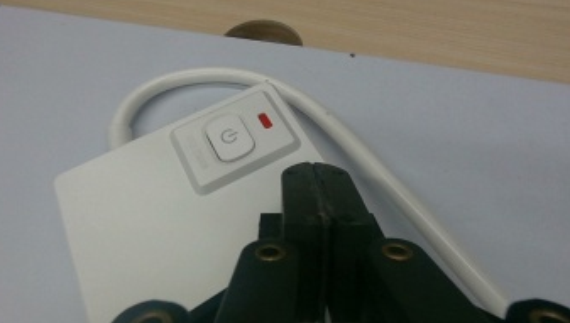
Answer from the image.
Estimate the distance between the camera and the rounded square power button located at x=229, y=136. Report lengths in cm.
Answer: Approx. 12.4 cm.
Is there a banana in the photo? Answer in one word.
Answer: No
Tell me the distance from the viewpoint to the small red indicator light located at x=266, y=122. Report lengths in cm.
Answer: Approx. 12.7 cm.
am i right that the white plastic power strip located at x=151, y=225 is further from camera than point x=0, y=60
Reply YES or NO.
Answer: NO.
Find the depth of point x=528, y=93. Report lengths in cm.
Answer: Approx. 16.1 cm.
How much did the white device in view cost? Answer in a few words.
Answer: Can't tell from the photo.
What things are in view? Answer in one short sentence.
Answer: A white device with a power button and red indicator, a white cord, a dark gripper, and a pale sheet on a wood-grain surface are in view.
